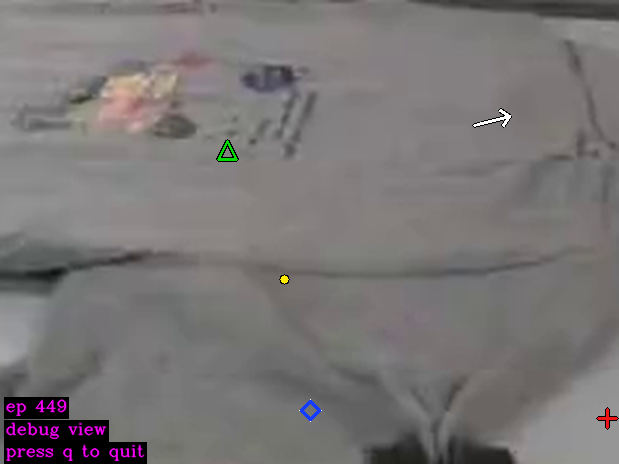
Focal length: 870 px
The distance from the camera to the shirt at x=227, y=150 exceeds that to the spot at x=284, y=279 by one hundred thirteen millimetres.
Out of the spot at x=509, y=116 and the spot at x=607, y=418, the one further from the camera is the spot at x=509, y=116.
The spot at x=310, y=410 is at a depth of two hundred forty-nine millimetres.
